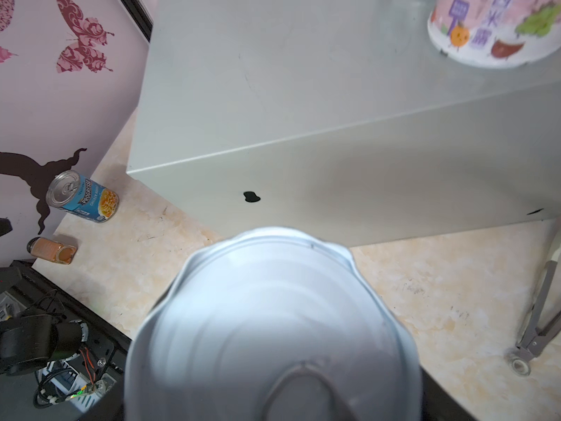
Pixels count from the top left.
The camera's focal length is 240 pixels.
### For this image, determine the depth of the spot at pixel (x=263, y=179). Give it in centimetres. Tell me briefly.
19.2 cm or so.

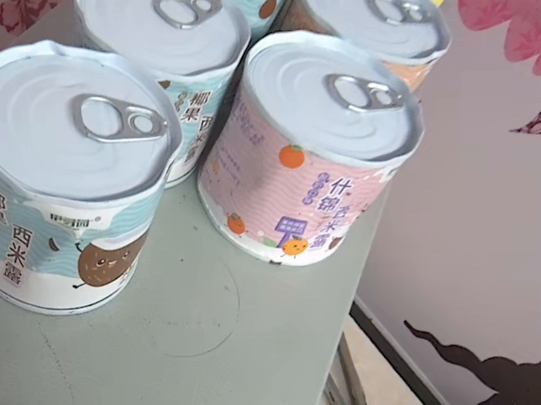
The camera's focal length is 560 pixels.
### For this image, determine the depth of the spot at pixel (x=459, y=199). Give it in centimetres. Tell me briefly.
71.2 cm or so.

